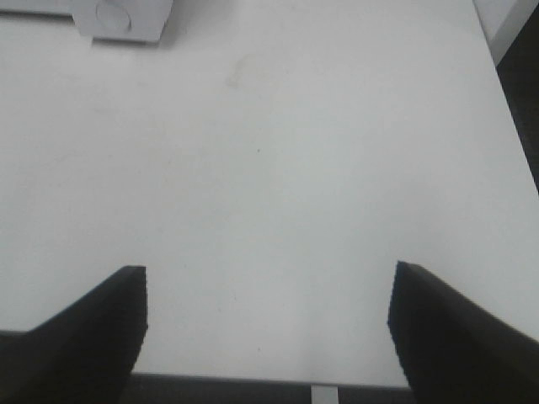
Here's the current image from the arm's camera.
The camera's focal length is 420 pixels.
(1) Which side of the fingers is the round button @ (111, 14) on, and how far over in cm?
Solution: 16.2 to the left
(2) Tell me the along-axis distance from the gripper's tips to the round button @ (111, 14). In cm, please.
Solution: 39.4
(3) In the wrist-mounted camera's frame, is an up or a down shift needed to point at the round button @ (111, 14)?
Solution: up
